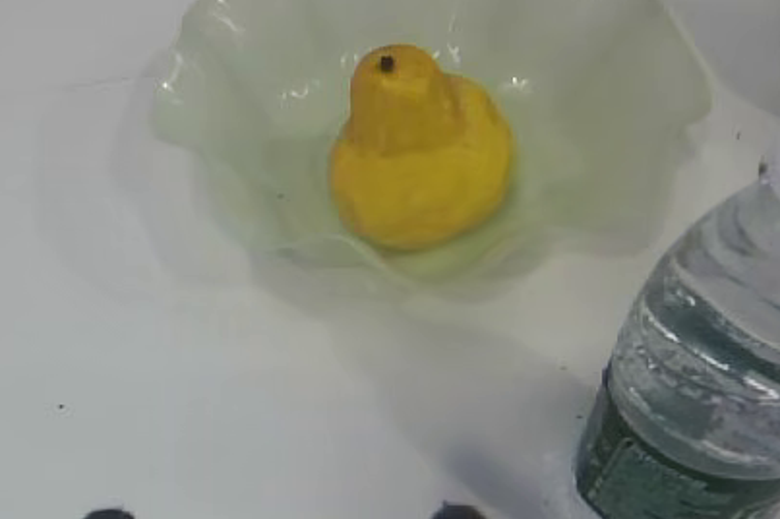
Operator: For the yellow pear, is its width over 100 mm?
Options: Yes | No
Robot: No
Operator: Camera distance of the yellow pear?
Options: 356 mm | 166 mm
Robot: 356 mm
